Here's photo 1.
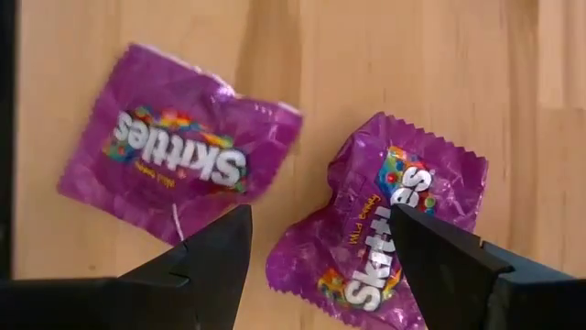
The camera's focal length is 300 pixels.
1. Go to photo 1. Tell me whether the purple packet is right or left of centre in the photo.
left
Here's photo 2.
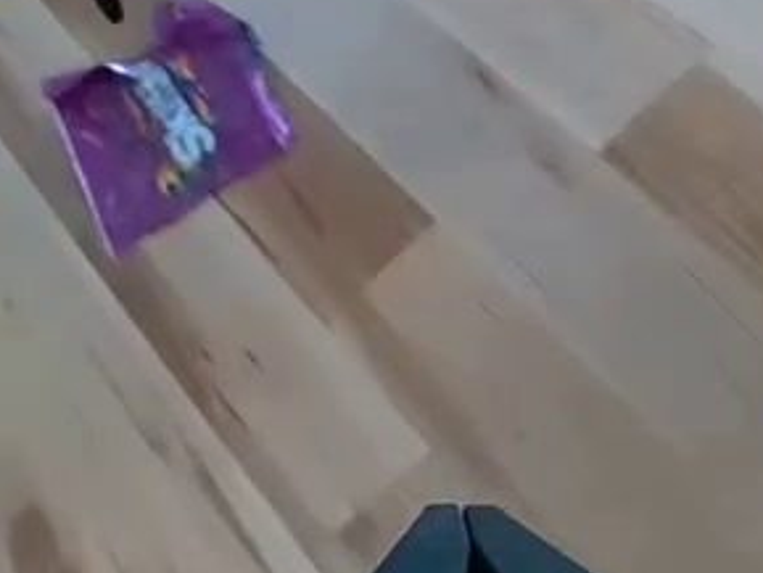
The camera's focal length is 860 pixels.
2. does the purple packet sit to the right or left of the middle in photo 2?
left
